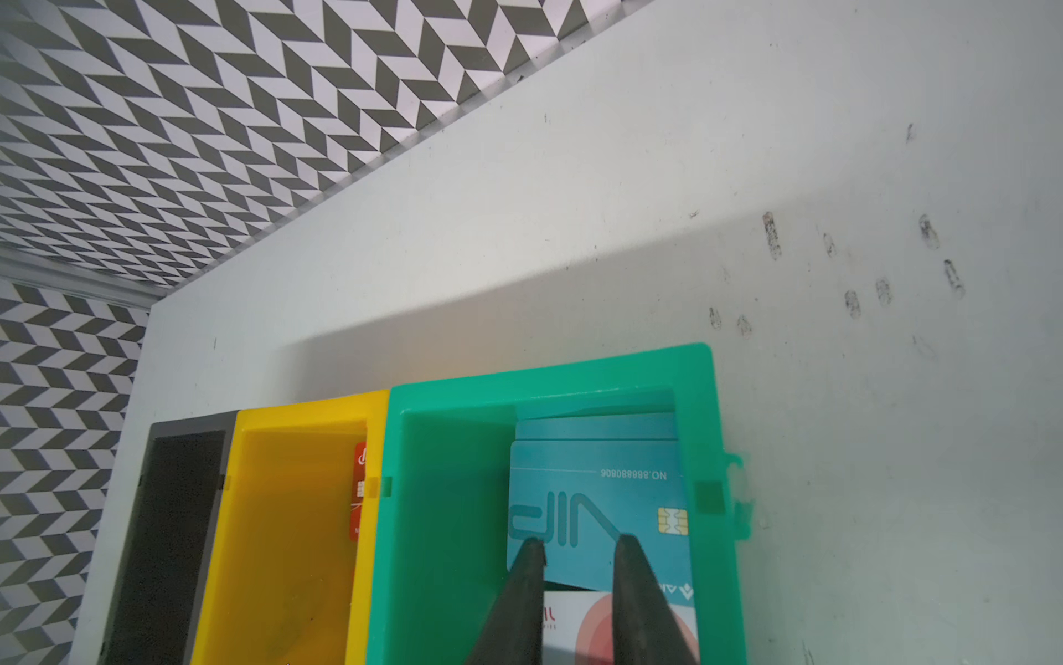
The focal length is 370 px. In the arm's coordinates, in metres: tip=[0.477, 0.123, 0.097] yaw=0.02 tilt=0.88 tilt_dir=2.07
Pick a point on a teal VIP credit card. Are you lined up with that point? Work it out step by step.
Teal VIP credit card: at (599, 494)
Going straight down, the gripper lands at: (639, 526)
Offset right in the picture: about -0.016 m
Offset up in the picture: about 0.010 m
Picture right, in the arm's axes = (cos(yaw), sin(yaw)) = (cos(0.02), sin(0.02)) = (1.000, 0.020)
Picture up, in the arm's axes = (-sin(yaw), cos(yaw)) = (-0.020, 1.000)
Move = offset right * picture right + offset up * picture up = -0.016 * (1.000, 0.020) + 0.010 * (-0.020, 1.000) = (-0.016, 0.010) m
New position = tip + move = (0.477, 0.123) + (-0.016, 0.010) = (0.461, 0.133) m
Distance to move = sqrt((-0.016)^2 + 0.010^2) = 0.019 m
Lined up (within 0.02 m)? 0.019 < 0.02, so yes
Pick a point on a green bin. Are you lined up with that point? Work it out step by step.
Green bin: at (448, 517)
Going straight down, the gripper lands at: (639, 526)
Offset right in the picture: about -0.066 m
Offset up in the picture: about 0.002 m
Picture right, in the arm's axes = (cos(yaw), sin(yaw)) = (cos(0.02), sin(0.02)) = (1.000, 0.020)
Picture up, in the arm's axes = (-sin(yaw), cos(yaw)) = (-0.020, 1.000)
Move = offset right * picture right + offset up * picture up = -0.066 * (1.000, 0.020) + 0.002 * (-0.020, 1.000) = (-0.066, 0.001) m
New position = tip + move = (0.477, 0.123) + (-0.066, 0.001) = (0.411, 0.124) m
Distance to move = sqrt((-0.066)^2 + 0.001^2) = 0.066 m
Lined up (within 0.02 m)? 0.066 >= 0.02, so no
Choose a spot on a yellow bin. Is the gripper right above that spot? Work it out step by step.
Yellow bin: at (288, 517)
Going straight down, the gripper lands at: (639, 526)
Offset right in the picture: about -0.184 m
Offset up in the picture: about -0.005 m (measured in the arm's xy plane; from this camera angle, the point appears above the landing spot)
Picture right, in the arm's axes = (cos(yaw), sin(yaw)) = (cos(0.02), sin(0.02)) = (1.000, 0.020)
Picture up, in the arm's axes = (-sin(yaw), cos(yaw)) = (-0.020, 1.000)
Move = offset right * picture right + offset up * picture up = -0.184 * (1.000, 0.020) + (-0.005) * (-0.020, 1.000) = (-0.184, -0.009) m
New position = tip + move = (0.477, 0.123) + (-0.184, -0.009) = (0.293, 0.114) m
Distance to move = sqrt((-0.184)^2 + (-0.009)^2) = 0.184 m
Lined up (within 0.02 m)? 0.184 >= 0.02, so no
